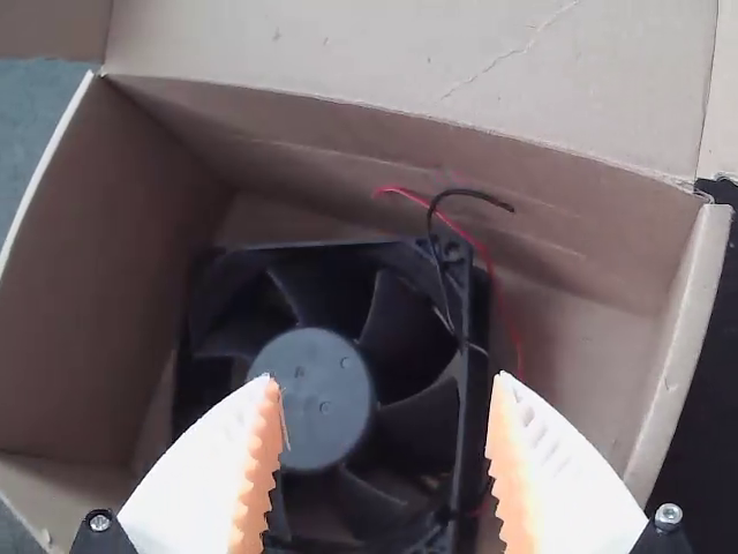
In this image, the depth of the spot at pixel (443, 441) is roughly 17.1 cm.
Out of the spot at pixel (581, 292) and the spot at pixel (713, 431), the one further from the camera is the spot at pixel (581, 292).
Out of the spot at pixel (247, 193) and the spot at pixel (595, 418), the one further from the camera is the spot at pixel (247, 193).
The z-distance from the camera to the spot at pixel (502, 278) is 21.2 cm.
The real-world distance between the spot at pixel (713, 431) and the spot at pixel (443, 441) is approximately 8.7 cm.
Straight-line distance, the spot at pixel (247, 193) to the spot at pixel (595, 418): 15.8 cm.
